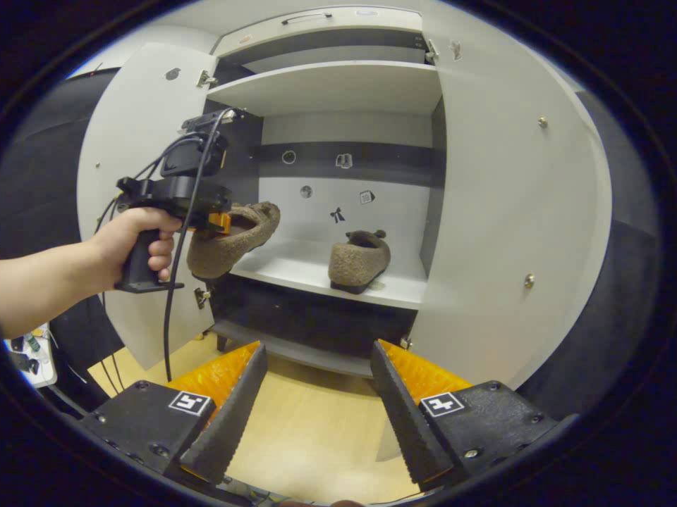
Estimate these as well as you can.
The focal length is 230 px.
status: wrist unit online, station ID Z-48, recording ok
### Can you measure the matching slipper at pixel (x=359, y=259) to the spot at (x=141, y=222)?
Approximately 28.6 cm

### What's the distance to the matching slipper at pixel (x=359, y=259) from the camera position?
Approximately 33.5 cm

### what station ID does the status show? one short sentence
The station ID is Z-48.

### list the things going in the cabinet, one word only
Slippers

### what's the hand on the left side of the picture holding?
a black handheld gripper

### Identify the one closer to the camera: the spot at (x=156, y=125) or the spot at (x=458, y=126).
The spot at (x=458, y=126)

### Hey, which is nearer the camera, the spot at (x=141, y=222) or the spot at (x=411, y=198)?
The spot at (x=141, y=222)

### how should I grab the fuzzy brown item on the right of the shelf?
pinch gently, don't crush it

